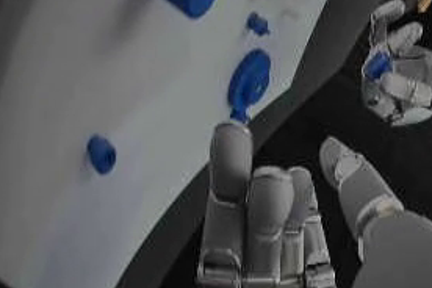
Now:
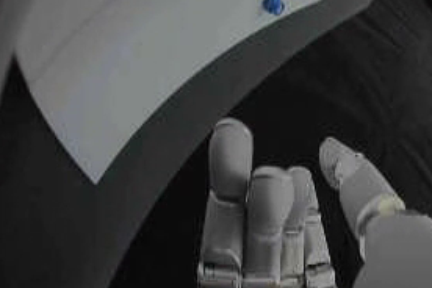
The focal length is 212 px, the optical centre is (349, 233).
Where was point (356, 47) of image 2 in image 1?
[333, 102]
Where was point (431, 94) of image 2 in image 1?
[409, 135]
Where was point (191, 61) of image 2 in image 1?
[168, 200]
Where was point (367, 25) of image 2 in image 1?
[342, 78]
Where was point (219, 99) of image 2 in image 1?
[200, 206]
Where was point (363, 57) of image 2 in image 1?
[341, 111]
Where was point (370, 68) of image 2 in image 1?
[348, 121]
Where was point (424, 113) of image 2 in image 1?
[404, 156]
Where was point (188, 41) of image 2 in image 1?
[162, 189]
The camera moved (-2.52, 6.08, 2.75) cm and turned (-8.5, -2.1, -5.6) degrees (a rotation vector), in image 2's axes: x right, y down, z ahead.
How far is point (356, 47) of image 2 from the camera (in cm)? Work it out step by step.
In image 1: (333, 102)
Lens distortion: too large to triangulate
Depth ≈ 105.0 cm
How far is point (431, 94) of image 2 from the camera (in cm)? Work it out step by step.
In image 1: (409, 135)
Lens distortion: too large to triangulate
Depth ≈ 145.4 cm
